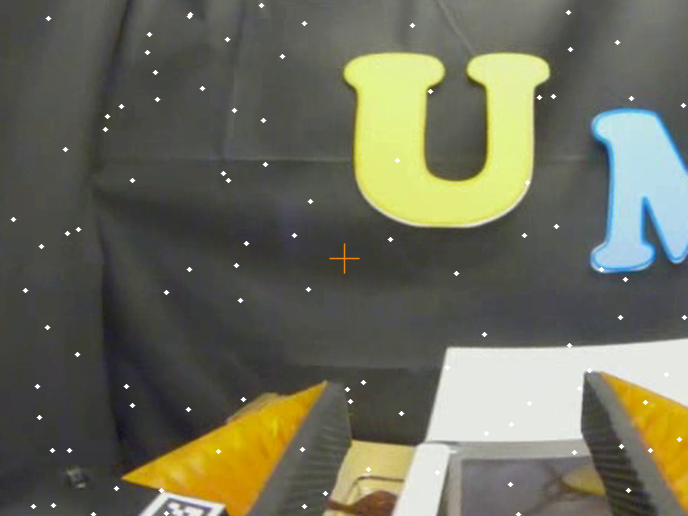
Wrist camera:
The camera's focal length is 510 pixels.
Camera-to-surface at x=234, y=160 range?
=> 33.9 inches, roughly.
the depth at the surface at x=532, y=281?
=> Depth: 30.7 inches.
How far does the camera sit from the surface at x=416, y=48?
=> The depth is 31.1 inches.
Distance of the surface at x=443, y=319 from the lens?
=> Roughly 32.0 inches.
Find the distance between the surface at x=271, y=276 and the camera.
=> The surface at x=271, y=276 sits about 34.0 inches away.
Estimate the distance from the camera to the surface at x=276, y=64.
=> About 33.2 inches.
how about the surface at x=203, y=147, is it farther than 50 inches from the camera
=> no
